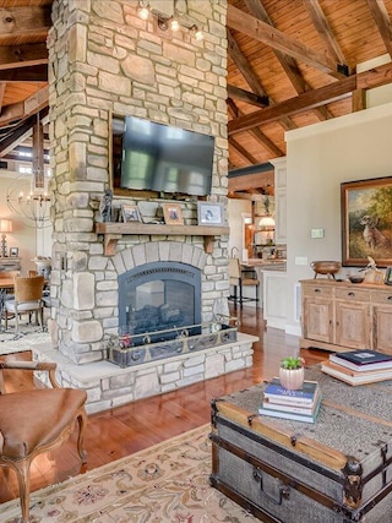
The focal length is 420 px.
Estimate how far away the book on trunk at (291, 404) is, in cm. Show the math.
Edges: (262, 405), (319, 402)
True span: about 28.3 cm
Span in the image = sqrt((319 - 262)^2 + (405 - 402)^2) = 57 px
Depth = focal length * true span / span in the image = 420 * 28.3 / 57 = 208.5 cm
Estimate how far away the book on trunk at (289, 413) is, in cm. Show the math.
Edges: (258, 410), (317, 415)
True span: about 29.2 cm
Span in the image = sqrt((317 - 258)^2 + (415 - 410)^2) = 59 px
Depth = focal length * true span / span in the image = 420 * 29.2 / 59 = 207.9 cm
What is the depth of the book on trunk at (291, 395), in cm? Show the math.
Edges: (263, 390), (318, 394)
True span: about 27.6 cm
Span in the image = sqrt((318 - 263)^2 + (394 - 390)^2) = 55 px
Depth = focal length * true span / span in the image = 420 * 27.6 / 55 = 210.8 cm
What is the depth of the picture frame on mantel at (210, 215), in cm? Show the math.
Edges: (197, 215), (224, 215)
True span: about 29.9 cm
Span in the image = 224 - 197 = 27 px
Depth = focal length * true span / span in the image = 420 * 29.9 / 27 = 465.1 cm
